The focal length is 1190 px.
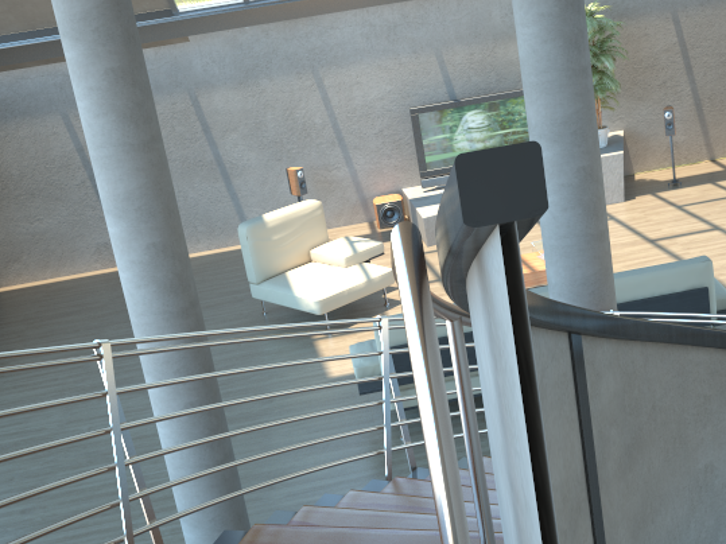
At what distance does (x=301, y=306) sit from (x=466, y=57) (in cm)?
468

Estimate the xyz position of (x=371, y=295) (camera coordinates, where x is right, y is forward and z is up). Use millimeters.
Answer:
(90, 12435, -245)

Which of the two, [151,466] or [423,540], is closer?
[423,540]

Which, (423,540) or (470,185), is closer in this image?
(470,185)

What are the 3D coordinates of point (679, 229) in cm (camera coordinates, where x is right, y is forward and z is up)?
(345, 1279, 46)

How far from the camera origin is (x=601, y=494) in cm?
402

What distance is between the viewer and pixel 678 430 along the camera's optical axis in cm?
474

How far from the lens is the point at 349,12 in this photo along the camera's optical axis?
14.5 m

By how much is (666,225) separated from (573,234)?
6858 millimetres

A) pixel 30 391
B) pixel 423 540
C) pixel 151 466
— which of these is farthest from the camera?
pixel 30 391

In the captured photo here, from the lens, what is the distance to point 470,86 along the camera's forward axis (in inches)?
583

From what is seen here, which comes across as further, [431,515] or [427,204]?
[427,204]

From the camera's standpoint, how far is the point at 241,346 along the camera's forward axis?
11631 mm

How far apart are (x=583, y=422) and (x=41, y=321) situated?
10.6 m

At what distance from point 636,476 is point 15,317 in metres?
10.7

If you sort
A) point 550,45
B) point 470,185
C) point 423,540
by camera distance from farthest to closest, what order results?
point 550,45
point 423,540
point 470,185

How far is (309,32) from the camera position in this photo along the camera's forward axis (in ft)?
47.5

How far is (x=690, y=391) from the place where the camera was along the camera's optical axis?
4812 millimetres

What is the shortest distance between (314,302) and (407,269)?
9.84m

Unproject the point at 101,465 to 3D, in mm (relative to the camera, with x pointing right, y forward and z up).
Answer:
(-2047, 9597, -1523)

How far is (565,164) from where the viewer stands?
641 centimetres

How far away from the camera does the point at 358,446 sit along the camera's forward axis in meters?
9.09

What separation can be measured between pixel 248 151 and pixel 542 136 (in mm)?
8797
